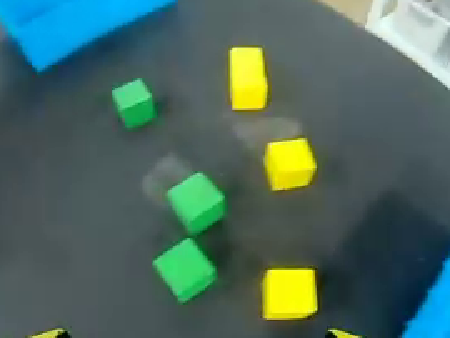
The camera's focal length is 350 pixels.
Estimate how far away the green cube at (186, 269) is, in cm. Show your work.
Physical size ~ 3.3 cm
Opposite edges: (167, 284), (205, 255)
Size in pixels = sqrt((205 - 167)**2 + (284 - 255)**2) = 48 px
Depth = focal length * physical size / size in pixels = 350 * 3.3 / 48 = 24.1 cm
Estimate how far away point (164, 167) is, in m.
0.305
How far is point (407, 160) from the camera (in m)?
0.299
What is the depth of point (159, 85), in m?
0.349
